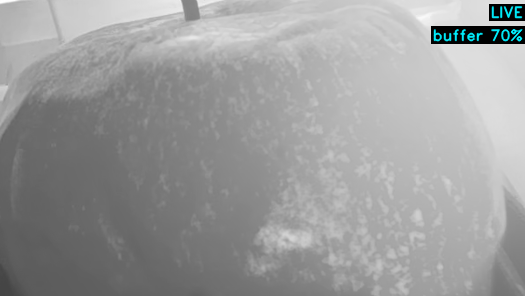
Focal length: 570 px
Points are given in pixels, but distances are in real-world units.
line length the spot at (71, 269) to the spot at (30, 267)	0.7 cm.
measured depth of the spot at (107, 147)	6.8 cm.
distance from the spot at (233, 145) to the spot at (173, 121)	0.8 cm.
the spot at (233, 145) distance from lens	6.7 cm.
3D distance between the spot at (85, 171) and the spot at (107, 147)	0.4 cm.
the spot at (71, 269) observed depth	6.7 cm.
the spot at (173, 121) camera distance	6.9 cm.
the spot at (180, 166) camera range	6.6 cm.
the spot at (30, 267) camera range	7.0 cm.
